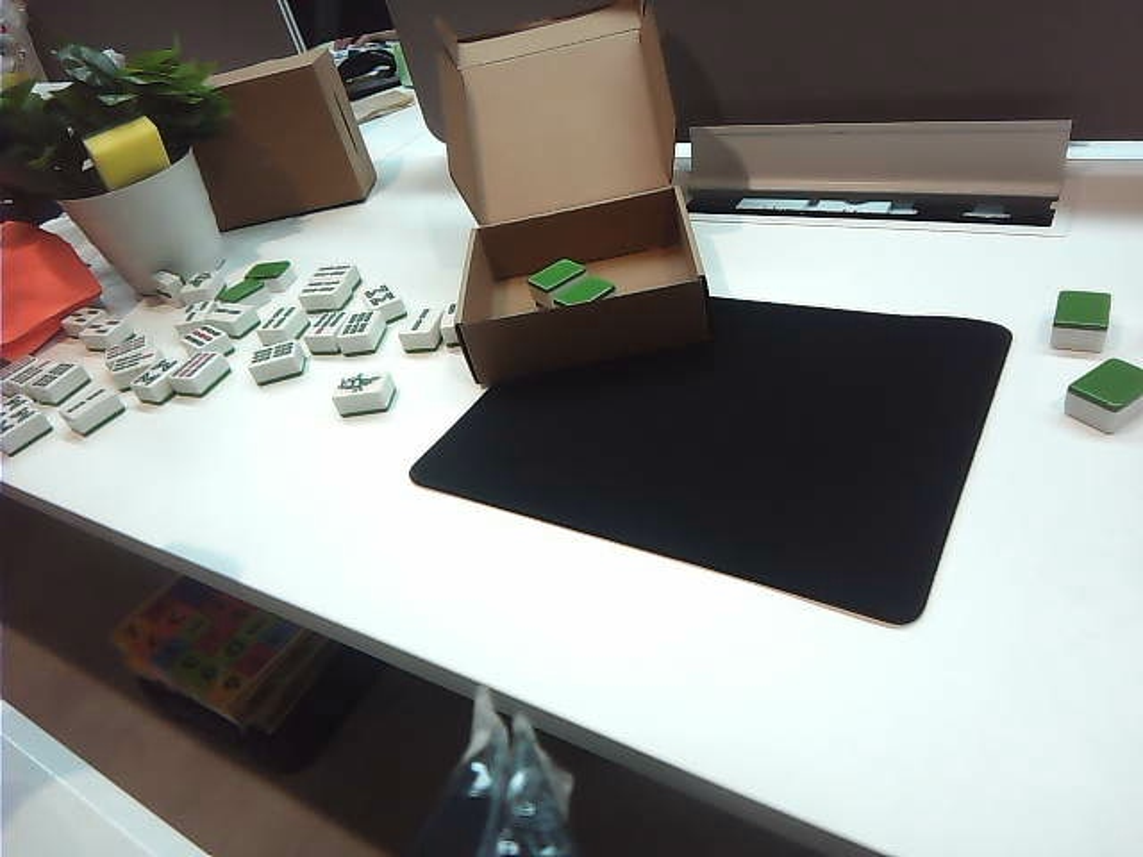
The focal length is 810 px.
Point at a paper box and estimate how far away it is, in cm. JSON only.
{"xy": [599, 336], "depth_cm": 65.0}
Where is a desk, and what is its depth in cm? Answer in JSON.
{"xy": [1001, 679], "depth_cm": 38.9}
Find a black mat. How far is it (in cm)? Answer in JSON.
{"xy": [733, 449], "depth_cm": 55.1}
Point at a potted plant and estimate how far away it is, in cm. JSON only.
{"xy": [150, 222], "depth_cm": 91.8}
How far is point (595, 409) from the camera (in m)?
0.618
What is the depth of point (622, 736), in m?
0.407
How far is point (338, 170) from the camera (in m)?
1.060
